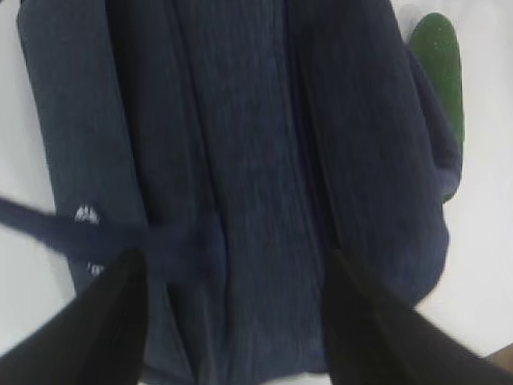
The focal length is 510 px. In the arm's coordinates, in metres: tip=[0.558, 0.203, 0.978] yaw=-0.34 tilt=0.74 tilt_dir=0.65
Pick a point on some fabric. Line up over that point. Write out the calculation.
Fabric: at (237, 103)
Going straight down, the gripper lands at: (72, 279)
Error right in the picture ≈ 0.016 m
Error up in the picture ≈ 0.060 m
Picture right, in the arm's axes = (cos(yaw), sin(yaw)) = (cos(-0.34), sin(-0.34)) = (0.943, -0.333)
Picture up, in the arm's axes = (-sin(yaw), cos(yaw)) = (0.333, 0.943)
Move = error right × picture right + error up × picture up = 0.016 × (0.943, -0.333) + 0.060 × (0.333, 0.943) = (0.035, 0.051) m
Target = tip + move = (0.558, 0.203) + (0.035, 0.051) = (0.593, 0.254) m
Distance to move = √(0.035² + 0.051²) = 0.062 m
Lined up already (within 0.02 m)? 0.062 ≥ 0.02, so no
